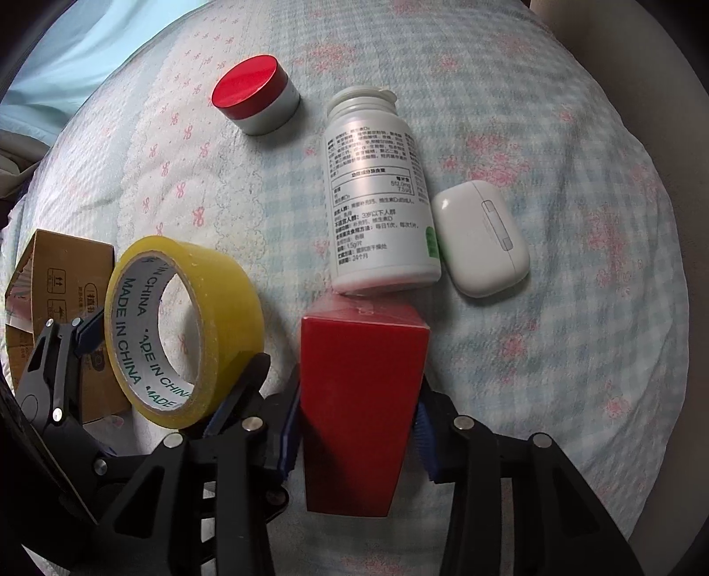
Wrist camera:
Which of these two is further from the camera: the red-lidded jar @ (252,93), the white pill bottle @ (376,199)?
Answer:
The red-lidded jar, I'd say.
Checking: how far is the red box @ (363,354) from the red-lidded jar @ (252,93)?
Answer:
Roughly 166 mm.
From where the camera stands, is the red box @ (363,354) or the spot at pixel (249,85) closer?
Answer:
The red box @ (363,354), it seems.
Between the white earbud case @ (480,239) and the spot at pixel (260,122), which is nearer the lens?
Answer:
The closer one is the white earbud case @ (480,239).
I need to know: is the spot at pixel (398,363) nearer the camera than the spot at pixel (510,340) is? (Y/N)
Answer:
Y
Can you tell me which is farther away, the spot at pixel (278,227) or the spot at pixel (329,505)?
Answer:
The spot at pixel (278,227) is the more distant one.
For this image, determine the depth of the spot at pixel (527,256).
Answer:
Maybe 115 mm.
